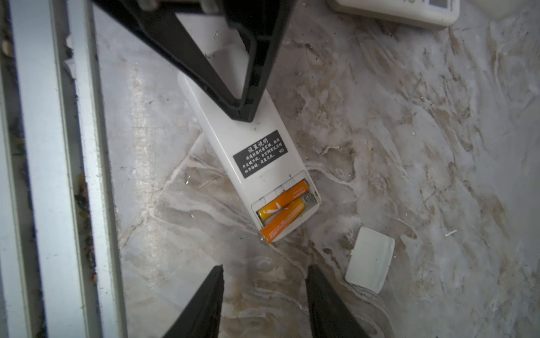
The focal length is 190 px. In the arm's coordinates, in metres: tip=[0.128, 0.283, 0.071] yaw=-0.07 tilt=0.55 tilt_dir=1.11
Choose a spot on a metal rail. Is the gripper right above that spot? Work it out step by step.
Metal rail: at (53, 175)
Going straight down, the gripper lands at: (246, 238)
Error right in the image: about -0.126 m
Error up in the image: about 0.046 m
Image right, in the arm's axes = (cos(yaw), sin(yaw)) = (cos(-0.07), sin(-0.07)) = (0.998, -0.070)
Image up, in the arm's axes = (-sin(yaw), cos(yaw)) = (0.070, 0.998)
Move = error right * image right + error up * image up = -0.126 * (0.998, -0.070) + 0.046 * (0.070, 0.998) = (-0.123, 0.055) m
New position = tip + move = (0.128, 0.283) + (-0.123, 0.055) = (0.005, 0.338) m
Distance to move = sqrt((-0.123)^2 + 0.055^2) = 0.135 m
Lined up (within 0.02 m)? 0.135 >= 0.02, so no
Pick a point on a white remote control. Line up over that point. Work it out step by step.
White remote control: at (242, 137)
Going straight down, the gripper lands at: (246, 238)
Error right in the image: about -0.006 m
Error up in the image: about 0.071 m
Image right, in the arm's axes = (cos(yaw), sin(yaw)) = (cos(-0.07), sin(-0.07)) = (0.998, -0.070)
Image up, in the arm's axes = (-sin(yaw), cos(yaw)) = (0.070, 0.998)
Move = error right * image right + error up * image up = -0.006 * (0.998, -0.070) + 0.071 * (0.070, 0.998) = (-0.001, 0.071) m
New position = tip + move = (0.128, 0.283) + (-0.001, 0.071) = (0.127, 0.354) m
Distance to move = sqrt((-0.001)^2 + 0.071^2) = 0.071 m
Lined up before the move (within 0.02 m)? 0.071 >= 0.02, so no
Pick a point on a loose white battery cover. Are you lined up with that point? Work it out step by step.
Loose white battery cover: at (369, 260)
Going straight down, the gripper lands at: (246, 238)
Error right in the image: about 0.115 m
Error up in the image: about -0.028 m
Image right, in the arm's axes = (cos(yaw), sin(yaw)) = (cos(-0.07), sin(-0.07)) = (0.998, -0.070)
Image up, in the arm's axes = (-sin(yaw), cos(yaw)) = (0.070, 0.998)
Move = error right * image right + error up * image up = 0.115 * (0.998, -0.070) + (-0.028) * (0.070, 0.998) = (0.113, -0.036) m
New position = tip + move = (0.128, 0.283) + (0.113, -0.036) = (0.241, 0.247) m
Distance to move = sqrt(0.113^2 + (-0.036)^2) = 0.119 m
Lined up (within 0.02 m)? 0.119 >= 0.02, so no
